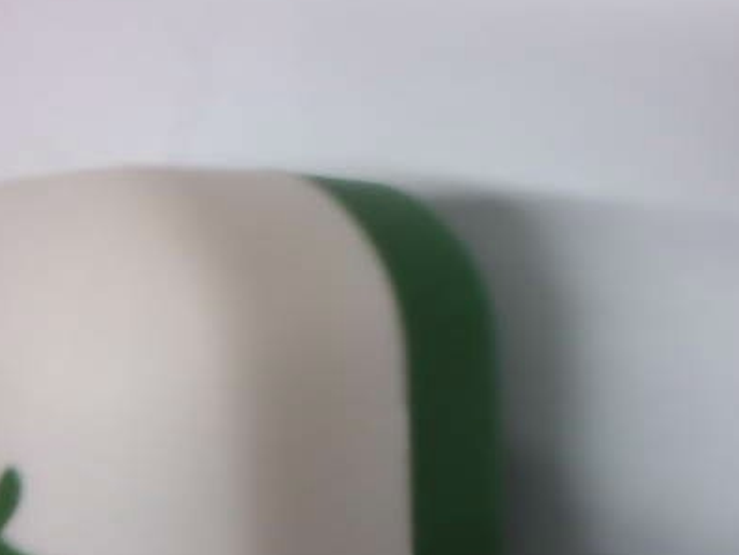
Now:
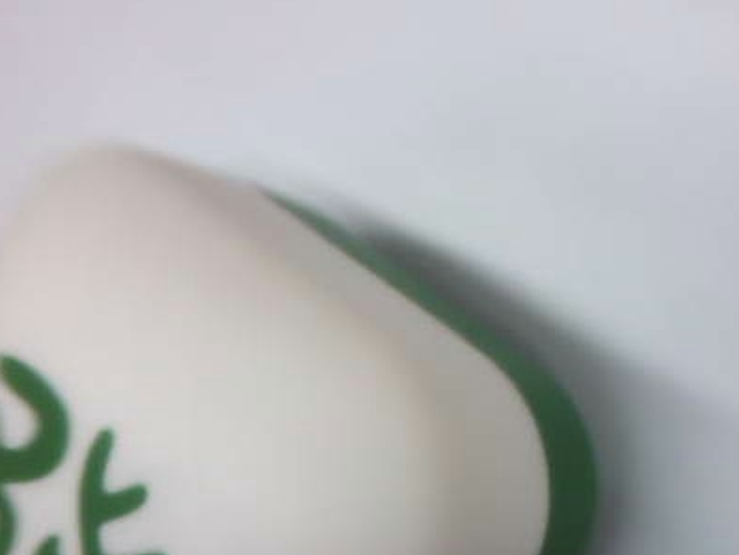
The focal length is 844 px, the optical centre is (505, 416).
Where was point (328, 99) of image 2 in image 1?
out of view
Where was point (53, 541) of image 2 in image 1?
moved
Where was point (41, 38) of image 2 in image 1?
out of view
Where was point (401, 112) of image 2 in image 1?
out of view
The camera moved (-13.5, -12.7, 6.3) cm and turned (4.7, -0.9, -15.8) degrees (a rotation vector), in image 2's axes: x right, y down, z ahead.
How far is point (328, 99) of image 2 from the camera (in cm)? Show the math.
Same point in image 1: out of view, so can't triangulate
Depth by eye ≈ 15.7 cm
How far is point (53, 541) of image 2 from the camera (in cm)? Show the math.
Same point in image 1: it moved, so can't triangulate
Depth by eye ≈ 10.3 cm
